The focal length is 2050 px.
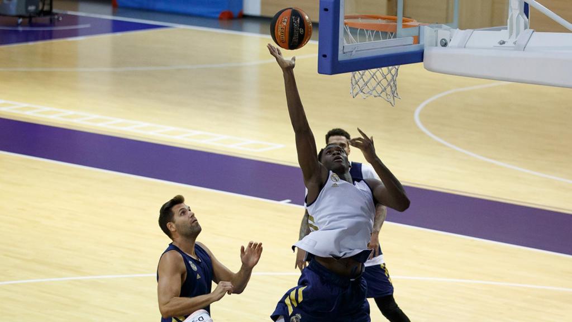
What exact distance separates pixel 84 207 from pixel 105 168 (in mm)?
3040

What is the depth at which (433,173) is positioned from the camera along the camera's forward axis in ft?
77.4

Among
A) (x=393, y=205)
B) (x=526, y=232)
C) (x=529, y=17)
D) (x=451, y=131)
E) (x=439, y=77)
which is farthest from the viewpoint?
(x=439, y=77)

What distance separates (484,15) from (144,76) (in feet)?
68.4

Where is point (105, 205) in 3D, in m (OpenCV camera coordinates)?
(-1.80, 0.44, 20.50)

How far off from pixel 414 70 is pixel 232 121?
1008 centimetres

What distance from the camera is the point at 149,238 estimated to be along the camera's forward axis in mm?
18531

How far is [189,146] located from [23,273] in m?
9.08

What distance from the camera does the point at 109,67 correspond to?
3572 centimetres

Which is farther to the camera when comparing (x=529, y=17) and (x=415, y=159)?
(x=415, y=159)

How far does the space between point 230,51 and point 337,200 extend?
28.5 m

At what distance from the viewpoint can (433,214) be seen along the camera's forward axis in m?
20.5

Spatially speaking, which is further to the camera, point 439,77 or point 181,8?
point 181,8

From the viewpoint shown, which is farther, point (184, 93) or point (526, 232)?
point (184, 93)

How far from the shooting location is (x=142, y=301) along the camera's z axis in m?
15.6

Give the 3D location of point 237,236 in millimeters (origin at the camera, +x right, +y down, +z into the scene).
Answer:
(-444, 690, 18844)

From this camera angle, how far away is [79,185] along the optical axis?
2186 cm

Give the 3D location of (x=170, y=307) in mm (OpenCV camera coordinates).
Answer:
(-607, 765, 10742)

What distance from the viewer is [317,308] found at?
38.6 feet

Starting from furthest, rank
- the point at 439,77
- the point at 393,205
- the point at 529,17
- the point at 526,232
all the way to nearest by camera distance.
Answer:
the point at 439,77 → the point at 526,232 → the point at 529,17 → the point at 393,205

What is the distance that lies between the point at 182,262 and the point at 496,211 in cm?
992

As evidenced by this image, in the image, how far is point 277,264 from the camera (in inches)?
686

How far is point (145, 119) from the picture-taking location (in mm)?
28141
